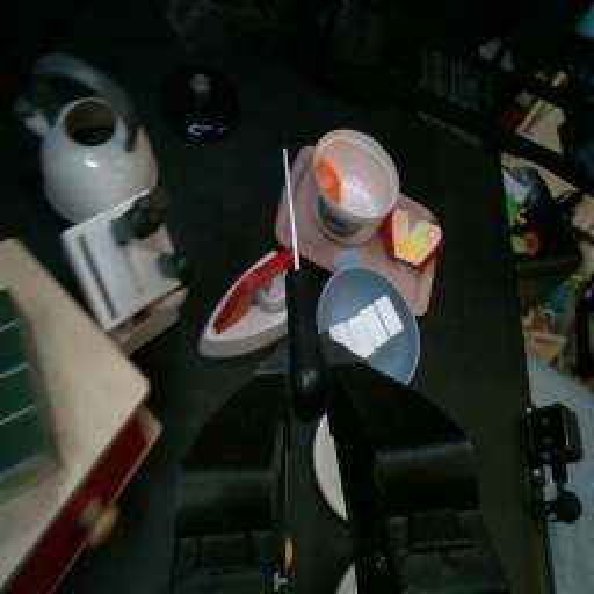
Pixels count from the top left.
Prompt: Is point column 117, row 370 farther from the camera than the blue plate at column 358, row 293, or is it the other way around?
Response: Probably the blue plate at column 358, row 293.

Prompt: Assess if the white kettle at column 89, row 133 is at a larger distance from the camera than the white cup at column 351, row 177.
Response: no

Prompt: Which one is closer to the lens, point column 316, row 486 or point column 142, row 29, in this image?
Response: Closer: point column 316, row 486

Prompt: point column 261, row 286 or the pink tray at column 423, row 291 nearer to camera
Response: It's point column 261, row 286.

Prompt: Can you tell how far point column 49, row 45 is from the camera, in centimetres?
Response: 48.0 centimetres, roughly.

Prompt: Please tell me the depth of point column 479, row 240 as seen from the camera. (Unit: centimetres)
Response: Approximately 54.1 centimetres.

